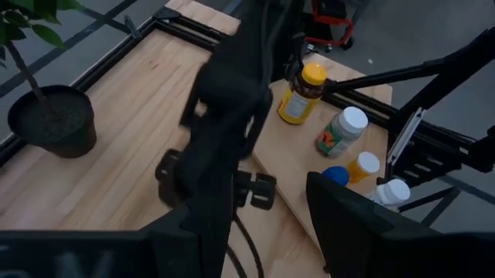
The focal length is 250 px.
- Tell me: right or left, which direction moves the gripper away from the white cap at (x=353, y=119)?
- Left
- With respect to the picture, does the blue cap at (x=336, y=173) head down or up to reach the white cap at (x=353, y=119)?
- Up
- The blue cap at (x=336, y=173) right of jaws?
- Yes
